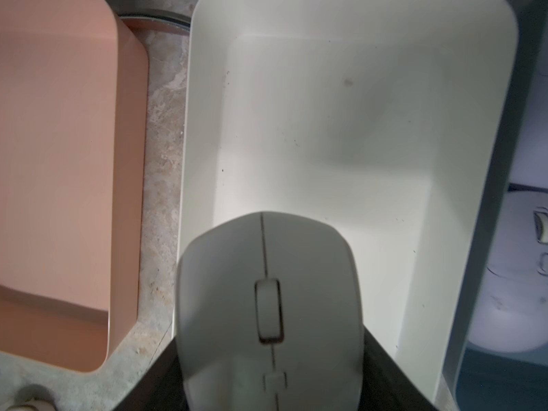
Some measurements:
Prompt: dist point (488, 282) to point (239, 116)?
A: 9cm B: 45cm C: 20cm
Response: C

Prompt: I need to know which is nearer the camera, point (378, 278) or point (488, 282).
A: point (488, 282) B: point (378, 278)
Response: A

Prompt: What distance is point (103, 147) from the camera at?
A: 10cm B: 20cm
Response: B

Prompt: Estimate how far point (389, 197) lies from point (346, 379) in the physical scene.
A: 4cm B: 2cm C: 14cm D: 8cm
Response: C

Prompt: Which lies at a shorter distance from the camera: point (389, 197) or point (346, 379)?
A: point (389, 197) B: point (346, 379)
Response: B

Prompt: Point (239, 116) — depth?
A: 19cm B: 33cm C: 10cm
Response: A

